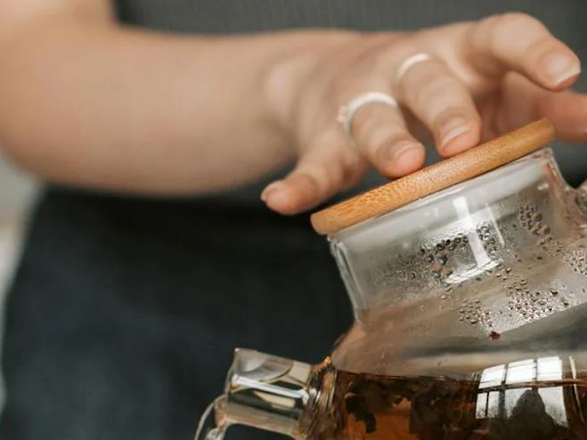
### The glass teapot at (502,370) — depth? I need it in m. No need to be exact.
0.78

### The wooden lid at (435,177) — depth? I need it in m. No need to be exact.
0.77

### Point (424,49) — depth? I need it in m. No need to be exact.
0.90

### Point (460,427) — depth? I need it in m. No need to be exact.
0.78

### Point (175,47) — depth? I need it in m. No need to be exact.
1.09

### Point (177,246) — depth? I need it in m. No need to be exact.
1.37

